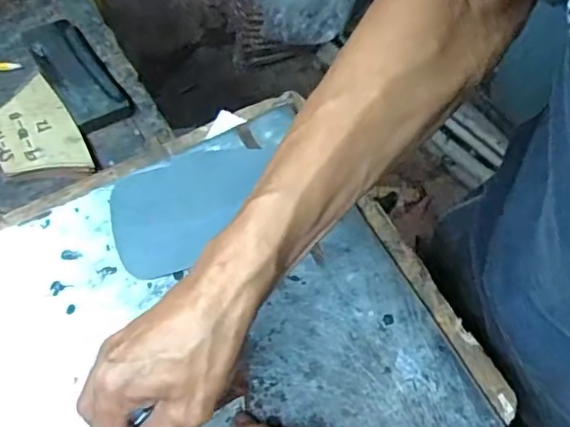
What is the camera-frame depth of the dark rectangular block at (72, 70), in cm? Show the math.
Edge pixels: (43, 25), (113, 123)
Real span across the view ≈ 11.9 cm
Apparent span = √((113 − 43)² + (123 − 25)²) = 120 px
Focal length ≈ 570 px
Distance from the camera = focal length × real span / apparent span = 570 × 11.9 / 120 = 56.5 cm
